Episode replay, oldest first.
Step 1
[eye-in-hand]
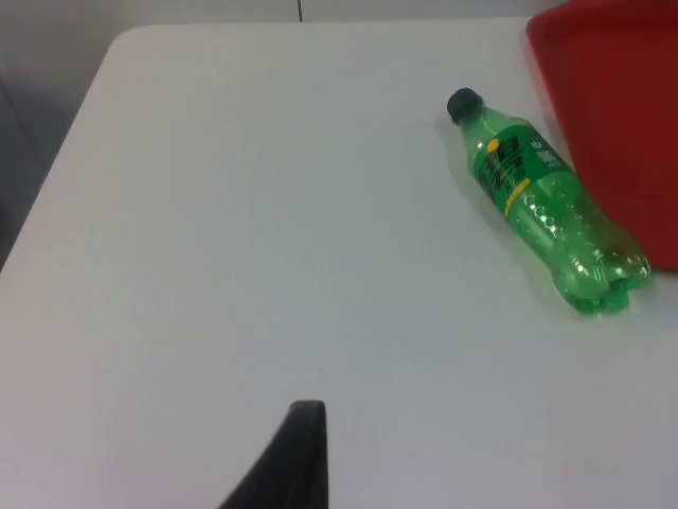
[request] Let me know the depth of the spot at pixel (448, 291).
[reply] 19.4 in
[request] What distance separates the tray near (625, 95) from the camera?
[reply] 24.7 in
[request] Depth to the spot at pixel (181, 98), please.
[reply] 26.2 in
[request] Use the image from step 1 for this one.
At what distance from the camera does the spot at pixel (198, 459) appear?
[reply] 16.3 in
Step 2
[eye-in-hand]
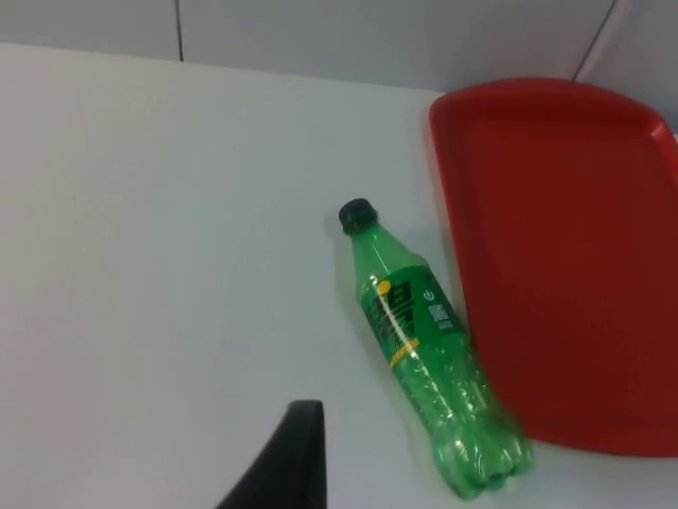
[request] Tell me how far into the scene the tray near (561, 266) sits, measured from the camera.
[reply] 22.1 in
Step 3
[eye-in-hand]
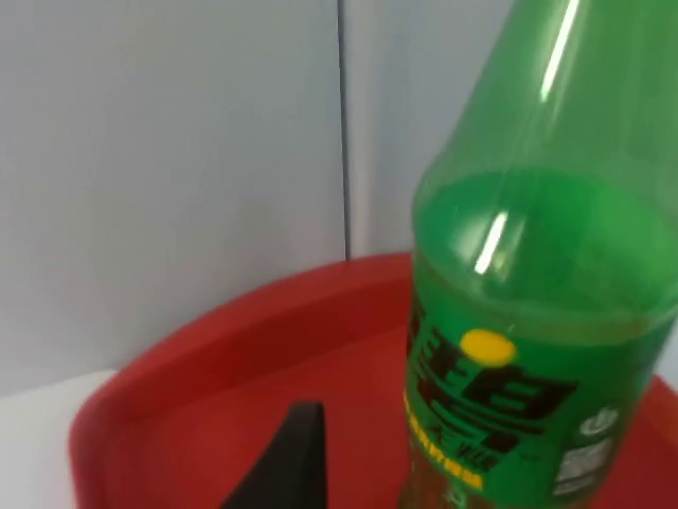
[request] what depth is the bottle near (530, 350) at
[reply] 5.2 in
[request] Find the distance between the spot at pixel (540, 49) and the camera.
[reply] 11.6 in
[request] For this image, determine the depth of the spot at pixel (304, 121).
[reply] 11.1 in
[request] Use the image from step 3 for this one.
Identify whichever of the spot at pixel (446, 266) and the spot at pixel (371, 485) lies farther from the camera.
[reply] The spot at pixel (371, 485)
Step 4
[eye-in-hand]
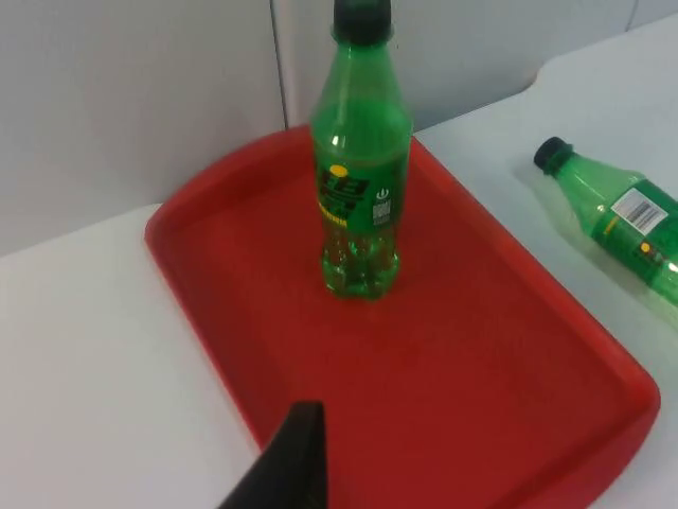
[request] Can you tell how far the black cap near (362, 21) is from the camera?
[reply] 12.5 in
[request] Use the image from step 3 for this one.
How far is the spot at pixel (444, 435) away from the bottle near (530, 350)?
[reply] 1.7 in
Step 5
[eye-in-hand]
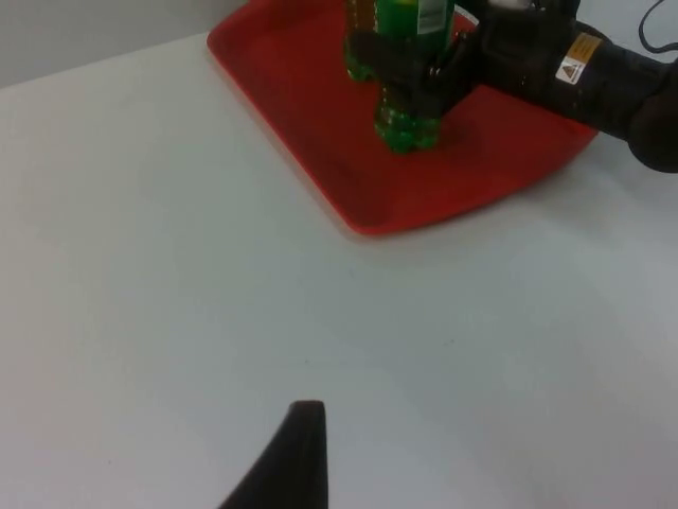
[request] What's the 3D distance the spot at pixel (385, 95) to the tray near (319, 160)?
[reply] 3.2 in
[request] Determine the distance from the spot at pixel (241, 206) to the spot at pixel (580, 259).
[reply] 11.0 in
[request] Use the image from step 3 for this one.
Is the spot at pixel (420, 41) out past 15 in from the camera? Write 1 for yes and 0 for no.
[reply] 0
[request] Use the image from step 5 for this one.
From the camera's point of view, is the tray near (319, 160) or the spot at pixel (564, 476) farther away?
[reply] The tray near (319, 160)
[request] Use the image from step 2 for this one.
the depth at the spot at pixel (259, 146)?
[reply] 23.4 in
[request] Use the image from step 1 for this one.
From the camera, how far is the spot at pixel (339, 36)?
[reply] 28.6 in
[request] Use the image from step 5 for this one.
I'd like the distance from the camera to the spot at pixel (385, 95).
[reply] 22.1 in
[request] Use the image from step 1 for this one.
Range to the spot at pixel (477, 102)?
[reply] 22.7 in
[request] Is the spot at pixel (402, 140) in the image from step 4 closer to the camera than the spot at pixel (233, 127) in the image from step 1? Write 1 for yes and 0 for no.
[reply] 1
